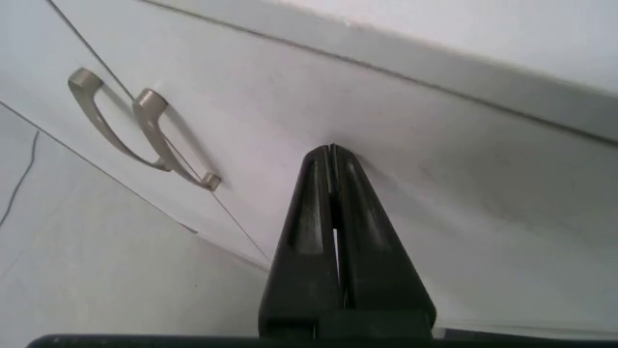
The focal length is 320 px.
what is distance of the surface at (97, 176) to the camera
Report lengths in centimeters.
approximately 96.0 cm
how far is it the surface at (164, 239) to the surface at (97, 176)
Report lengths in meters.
approximately 0.302 m
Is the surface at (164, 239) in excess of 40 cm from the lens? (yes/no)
yes
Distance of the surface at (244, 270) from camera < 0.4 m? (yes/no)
no
